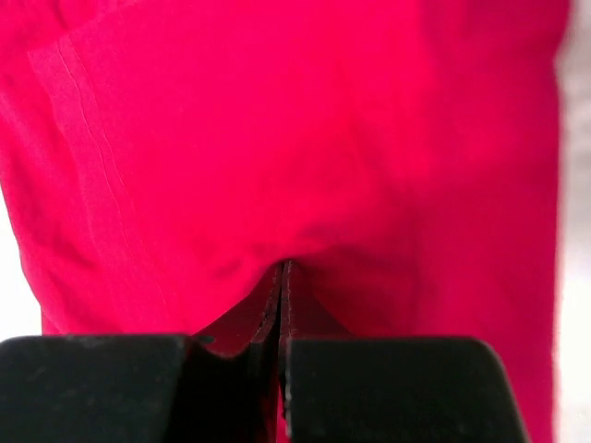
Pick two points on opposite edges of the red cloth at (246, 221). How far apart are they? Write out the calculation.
Actual size: about 23.3 cm
Edge pixels: (12, 221), (555, 221)
Size in pixels = 555 - 12 = 543 px
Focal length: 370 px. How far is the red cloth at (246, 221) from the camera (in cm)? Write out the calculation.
Depth = focal length * actual size / size in pixels = 370 * 23.3 / 543 = 15.9 cm
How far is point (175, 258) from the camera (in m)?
0.158
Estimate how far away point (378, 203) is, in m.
0.135
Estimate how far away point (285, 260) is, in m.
0.146
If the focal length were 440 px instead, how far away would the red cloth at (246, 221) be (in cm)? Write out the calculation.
Depth = focal length * actual size / size in pixels = 440 * 23.3 / 543 = 18.9 cm
